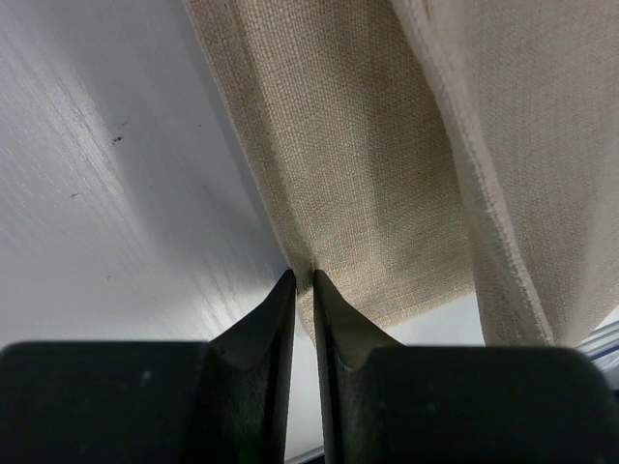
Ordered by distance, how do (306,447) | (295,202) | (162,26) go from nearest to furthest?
(162,26), (295,202), (306,447)

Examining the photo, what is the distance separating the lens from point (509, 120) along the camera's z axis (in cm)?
12.9

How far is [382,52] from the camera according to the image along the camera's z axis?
10.2 centimetres

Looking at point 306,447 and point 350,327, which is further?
point 306,447

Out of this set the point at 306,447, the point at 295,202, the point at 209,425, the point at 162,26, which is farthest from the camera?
the point at 306,447

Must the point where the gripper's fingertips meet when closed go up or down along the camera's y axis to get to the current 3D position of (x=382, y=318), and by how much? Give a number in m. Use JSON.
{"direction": "down", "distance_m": 0.022}

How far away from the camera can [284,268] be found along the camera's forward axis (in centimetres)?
14.8

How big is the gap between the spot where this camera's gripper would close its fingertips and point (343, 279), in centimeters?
2.0

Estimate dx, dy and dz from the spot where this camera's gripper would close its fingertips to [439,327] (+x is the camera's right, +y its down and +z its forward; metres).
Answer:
(0.081, 0.038, 0.078)

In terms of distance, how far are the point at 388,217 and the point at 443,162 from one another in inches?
1.09

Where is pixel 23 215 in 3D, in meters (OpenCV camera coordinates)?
(-0.077, -0.005, 0.100)

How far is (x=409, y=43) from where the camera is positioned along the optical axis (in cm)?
10.2

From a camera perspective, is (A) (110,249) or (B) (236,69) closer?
(B) (236,69)

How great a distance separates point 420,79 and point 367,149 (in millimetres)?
25

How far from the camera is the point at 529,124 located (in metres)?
0.132

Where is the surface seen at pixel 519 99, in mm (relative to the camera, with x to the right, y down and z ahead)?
(70, -45, 125)

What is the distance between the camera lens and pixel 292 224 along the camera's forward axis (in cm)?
13.2

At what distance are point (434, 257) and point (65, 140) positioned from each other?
0.140 metres

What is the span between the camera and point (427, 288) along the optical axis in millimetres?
178

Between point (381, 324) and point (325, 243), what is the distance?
6.5cm

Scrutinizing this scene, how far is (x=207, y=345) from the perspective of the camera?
0.037m

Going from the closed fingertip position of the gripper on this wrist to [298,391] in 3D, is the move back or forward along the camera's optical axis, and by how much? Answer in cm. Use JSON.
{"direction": "forward", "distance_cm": 7.4}

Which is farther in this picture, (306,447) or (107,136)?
(306,447)

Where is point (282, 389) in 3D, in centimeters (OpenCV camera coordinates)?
(-0.6, 3.7, 8.9)

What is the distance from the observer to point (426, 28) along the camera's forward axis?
0.099 m

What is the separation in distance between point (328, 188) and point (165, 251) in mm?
57

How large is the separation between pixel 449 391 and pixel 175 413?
0.023 metres
